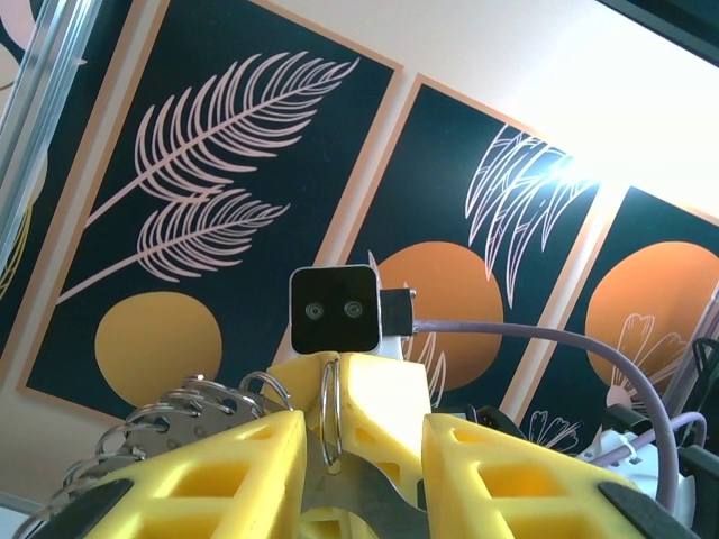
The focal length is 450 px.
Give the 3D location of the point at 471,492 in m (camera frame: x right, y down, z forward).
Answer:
(0.016, 0.031, 0.062)

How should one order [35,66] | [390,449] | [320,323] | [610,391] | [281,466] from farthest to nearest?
[610,391] > [35,66] > [320,323] > [390,449] > [281,466]

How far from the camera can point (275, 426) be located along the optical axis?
8.2 centimetres

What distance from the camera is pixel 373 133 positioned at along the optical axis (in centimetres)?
62.1

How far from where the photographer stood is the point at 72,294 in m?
0.613

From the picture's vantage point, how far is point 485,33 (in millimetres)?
618

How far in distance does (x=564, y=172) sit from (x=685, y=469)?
18.07 inches

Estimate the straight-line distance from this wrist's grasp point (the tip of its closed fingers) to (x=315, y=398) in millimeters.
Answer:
20

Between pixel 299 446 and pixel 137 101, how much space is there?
63.6cm

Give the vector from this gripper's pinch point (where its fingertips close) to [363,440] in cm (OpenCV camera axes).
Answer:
(0.0, 0.7, 1.6)

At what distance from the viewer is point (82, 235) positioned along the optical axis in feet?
1.983

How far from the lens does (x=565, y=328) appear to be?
68.1 centimetres

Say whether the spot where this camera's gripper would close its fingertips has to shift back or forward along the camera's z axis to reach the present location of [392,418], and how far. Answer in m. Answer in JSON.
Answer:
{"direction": "forward", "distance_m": 0.018}

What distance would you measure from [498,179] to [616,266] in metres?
0.232

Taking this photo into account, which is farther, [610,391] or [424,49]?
[610,391]

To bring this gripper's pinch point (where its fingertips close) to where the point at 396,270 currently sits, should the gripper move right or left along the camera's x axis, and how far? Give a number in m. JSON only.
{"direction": "right", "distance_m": 0.055}

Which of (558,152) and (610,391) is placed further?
(610,391)

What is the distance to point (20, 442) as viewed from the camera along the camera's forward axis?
62.7 cm

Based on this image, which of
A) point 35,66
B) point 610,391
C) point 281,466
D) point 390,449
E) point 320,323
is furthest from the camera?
point 610,391

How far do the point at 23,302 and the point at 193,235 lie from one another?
25.2 centimetres

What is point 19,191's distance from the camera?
22.72 inches

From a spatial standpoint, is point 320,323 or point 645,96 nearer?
point 320,323

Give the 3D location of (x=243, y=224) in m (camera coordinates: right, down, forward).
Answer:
(-0.160, -0.067, 0.622)

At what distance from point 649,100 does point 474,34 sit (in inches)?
11.08

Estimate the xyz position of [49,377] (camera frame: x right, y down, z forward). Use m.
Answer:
(-0.435, 0.150, 0.622)

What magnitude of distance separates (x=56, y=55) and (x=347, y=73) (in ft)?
1.210

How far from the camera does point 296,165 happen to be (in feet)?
2.028
